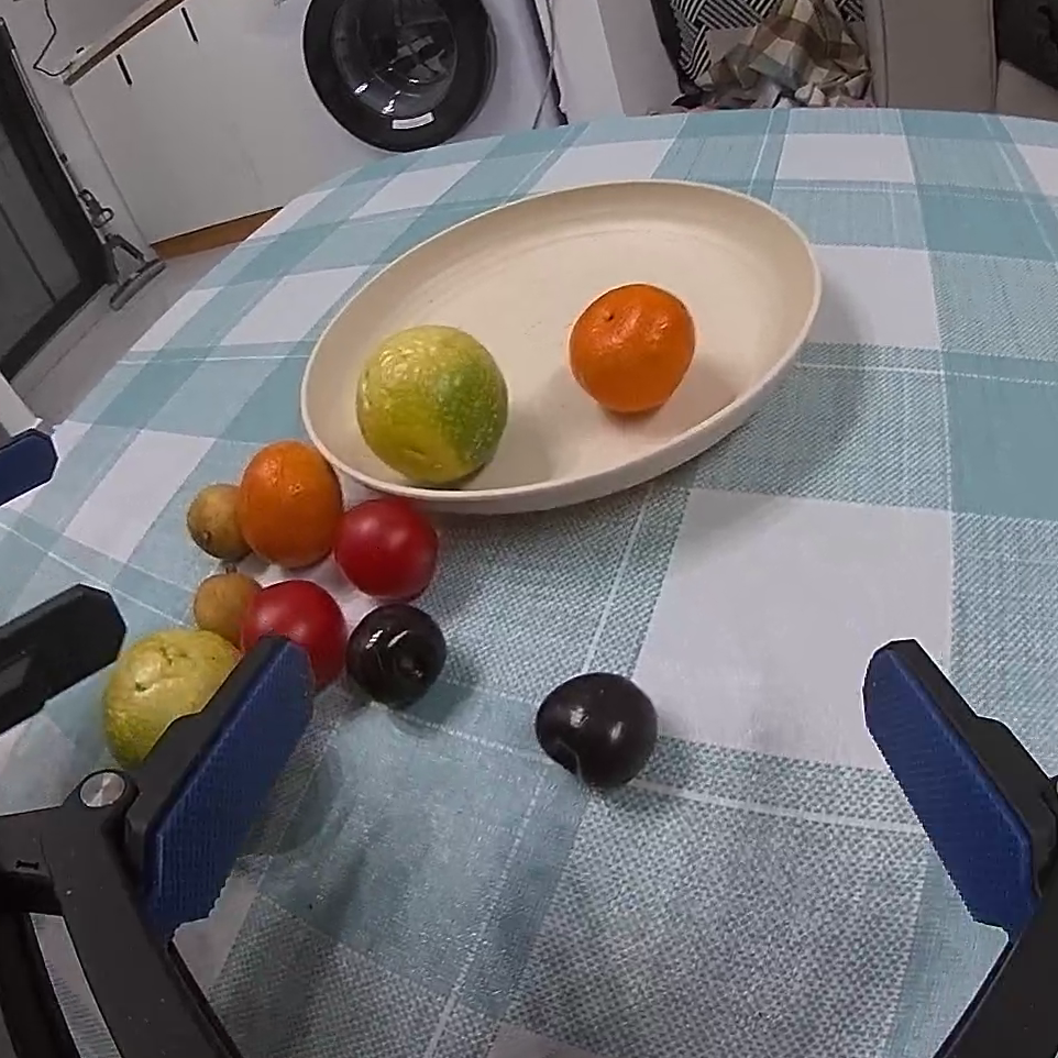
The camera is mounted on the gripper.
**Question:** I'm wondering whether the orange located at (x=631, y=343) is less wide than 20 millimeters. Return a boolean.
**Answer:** false

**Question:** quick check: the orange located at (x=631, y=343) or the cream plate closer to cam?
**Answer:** orange

